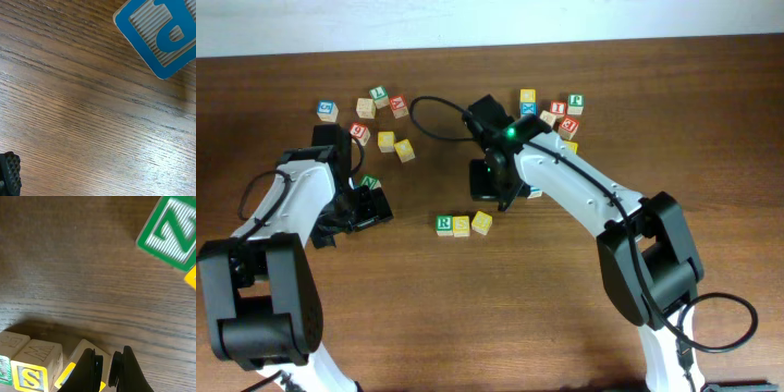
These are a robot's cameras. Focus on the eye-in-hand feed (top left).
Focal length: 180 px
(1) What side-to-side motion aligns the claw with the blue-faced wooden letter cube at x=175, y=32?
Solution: 24 mm to the right
